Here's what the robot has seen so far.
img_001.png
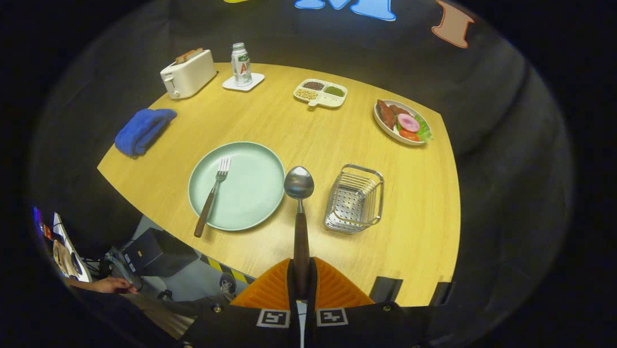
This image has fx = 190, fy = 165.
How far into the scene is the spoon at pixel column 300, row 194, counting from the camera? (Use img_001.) Approx. 219 mm.
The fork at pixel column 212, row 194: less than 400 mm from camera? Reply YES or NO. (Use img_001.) YES.
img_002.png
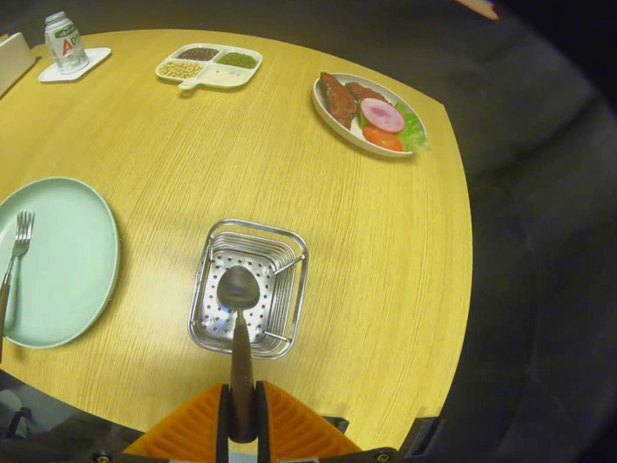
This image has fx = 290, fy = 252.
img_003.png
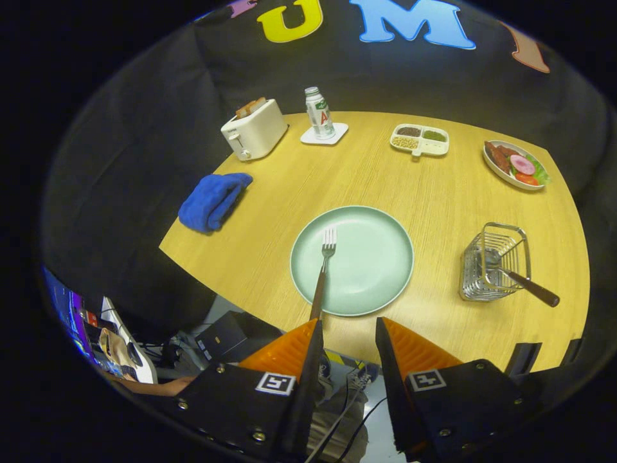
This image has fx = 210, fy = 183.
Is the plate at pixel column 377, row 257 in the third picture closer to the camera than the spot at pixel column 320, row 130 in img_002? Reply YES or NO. YES.
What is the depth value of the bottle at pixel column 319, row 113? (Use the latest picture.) Approx. 508 mm.
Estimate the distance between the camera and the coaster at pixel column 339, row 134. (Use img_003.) Approx. 586 mm.
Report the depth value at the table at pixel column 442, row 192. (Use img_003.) Approx. 366 mm.
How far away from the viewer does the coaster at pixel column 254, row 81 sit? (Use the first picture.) Approx. 585 mm.
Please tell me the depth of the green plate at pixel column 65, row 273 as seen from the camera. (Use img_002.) Approx. 221 mm.
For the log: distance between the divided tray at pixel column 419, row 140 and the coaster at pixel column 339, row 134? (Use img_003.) Approx. 246 mm.
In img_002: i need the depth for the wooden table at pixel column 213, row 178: Approx. 323 mm.
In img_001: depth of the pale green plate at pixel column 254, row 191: Approx. 358 mm.
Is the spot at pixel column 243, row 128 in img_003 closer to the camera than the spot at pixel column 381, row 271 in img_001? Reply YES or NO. NO.
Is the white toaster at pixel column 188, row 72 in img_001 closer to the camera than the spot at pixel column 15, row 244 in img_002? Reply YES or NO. NO.
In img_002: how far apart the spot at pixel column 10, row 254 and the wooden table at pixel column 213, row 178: Approx. 279 mm.
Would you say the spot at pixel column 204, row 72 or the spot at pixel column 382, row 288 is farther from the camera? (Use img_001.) The spot at pixel column 204, row 72.
